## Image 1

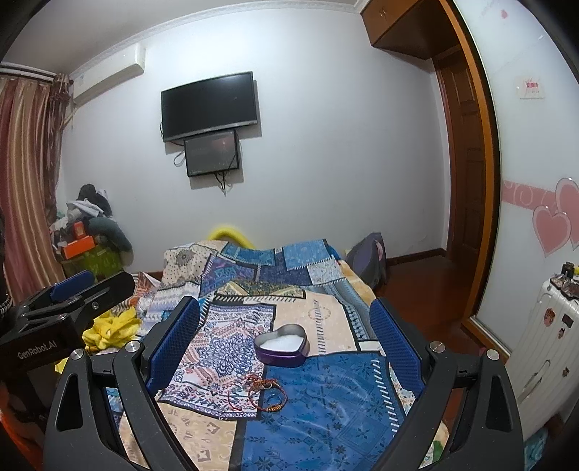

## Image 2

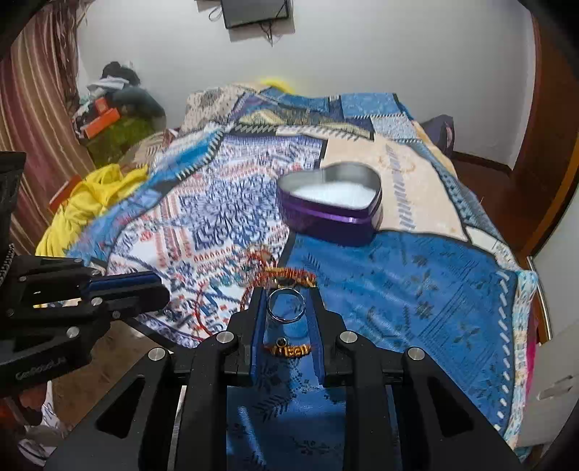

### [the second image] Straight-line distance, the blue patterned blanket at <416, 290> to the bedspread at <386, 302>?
Close to 0.02m.

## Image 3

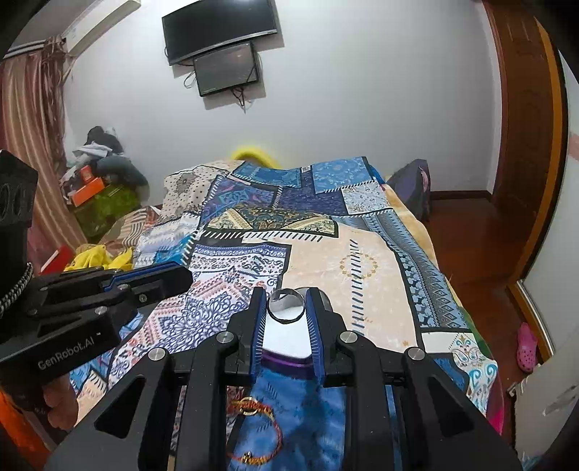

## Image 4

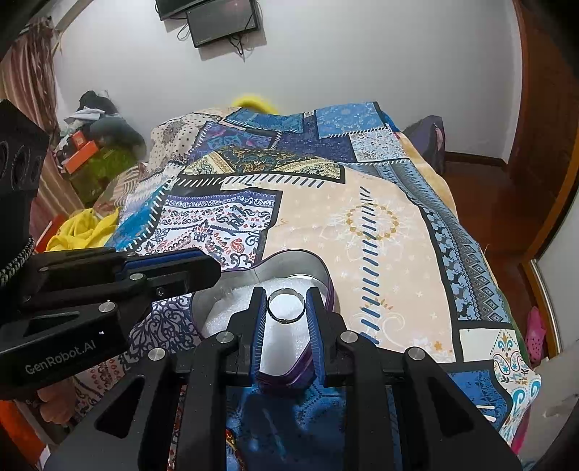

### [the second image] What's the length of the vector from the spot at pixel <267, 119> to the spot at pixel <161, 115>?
The distance is about 1.62m.

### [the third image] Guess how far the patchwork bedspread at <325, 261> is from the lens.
0.32m, roughly.

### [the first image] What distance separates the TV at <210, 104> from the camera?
1.33m, roughly.

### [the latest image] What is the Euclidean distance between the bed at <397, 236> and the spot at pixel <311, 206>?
Straight line: 0.10m.

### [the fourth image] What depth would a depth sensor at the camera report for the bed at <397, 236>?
Close to 0.19m.

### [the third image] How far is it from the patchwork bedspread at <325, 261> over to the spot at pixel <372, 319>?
Around 0.12m.

